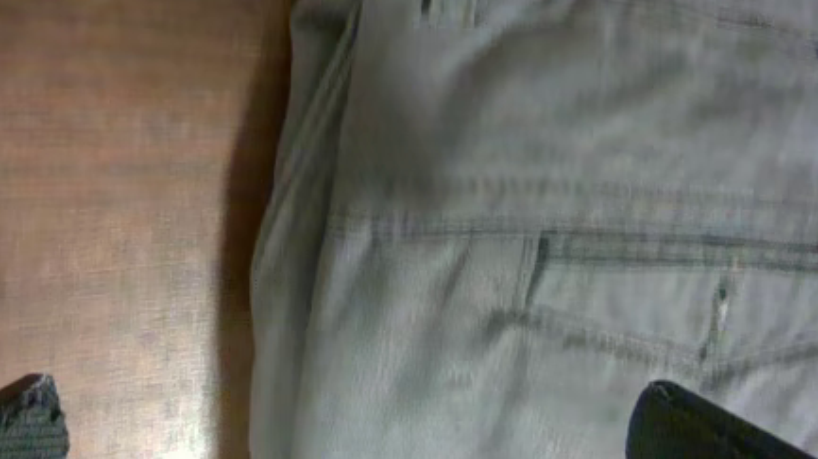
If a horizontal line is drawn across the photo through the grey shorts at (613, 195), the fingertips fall below it.
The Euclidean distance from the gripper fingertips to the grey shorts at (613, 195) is 3 inches.
